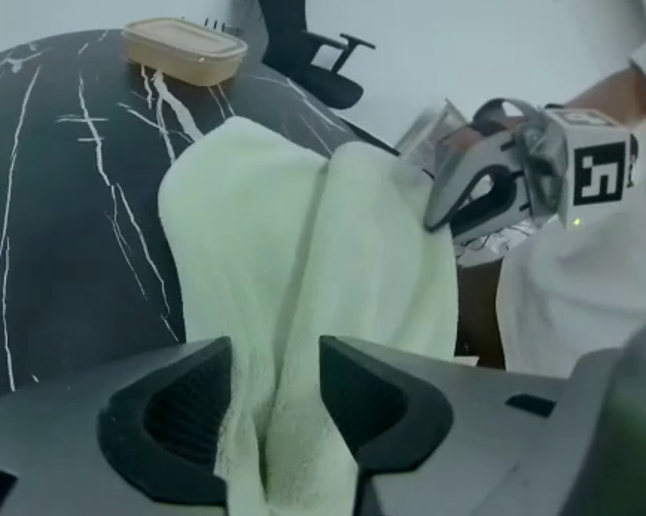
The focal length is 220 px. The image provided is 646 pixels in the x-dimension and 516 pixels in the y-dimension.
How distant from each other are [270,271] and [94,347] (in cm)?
12.0

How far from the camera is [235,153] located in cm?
17.6

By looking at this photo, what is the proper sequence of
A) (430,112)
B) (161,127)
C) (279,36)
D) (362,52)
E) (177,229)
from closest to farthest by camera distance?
1. (177,229)
2. (161,127)
3. (279,36)
4. (362,52)
5. (430,112)

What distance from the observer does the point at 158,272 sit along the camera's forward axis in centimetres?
11.7

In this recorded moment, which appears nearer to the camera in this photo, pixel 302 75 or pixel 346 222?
pixel 346 222

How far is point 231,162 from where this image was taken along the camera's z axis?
170 mm

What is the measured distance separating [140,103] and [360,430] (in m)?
0.308

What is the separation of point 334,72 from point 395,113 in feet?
2.403

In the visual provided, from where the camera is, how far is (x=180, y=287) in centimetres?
12.2

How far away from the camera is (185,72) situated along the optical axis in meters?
0.184

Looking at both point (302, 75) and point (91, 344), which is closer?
point (91, 344)

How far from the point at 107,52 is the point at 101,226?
0.315m

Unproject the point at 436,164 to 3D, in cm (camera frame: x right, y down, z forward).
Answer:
(11.5, -8.8, 20.7)

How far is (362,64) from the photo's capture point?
1.394m

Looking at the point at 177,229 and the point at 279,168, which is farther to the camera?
the point at 279,168

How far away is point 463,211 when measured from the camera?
8.73 inches

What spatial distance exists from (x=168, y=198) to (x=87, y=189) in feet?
0.220

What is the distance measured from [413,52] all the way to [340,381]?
2.133 metres

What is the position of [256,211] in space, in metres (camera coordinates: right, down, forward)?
(-0.051, -0.036, 0.167)

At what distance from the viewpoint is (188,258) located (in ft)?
0.409

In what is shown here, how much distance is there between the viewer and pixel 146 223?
0.399 ft

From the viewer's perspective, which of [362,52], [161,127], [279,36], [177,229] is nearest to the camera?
[177,229]

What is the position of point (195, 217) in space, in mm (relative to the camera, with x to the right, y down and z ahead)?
(-87, -27, 136)
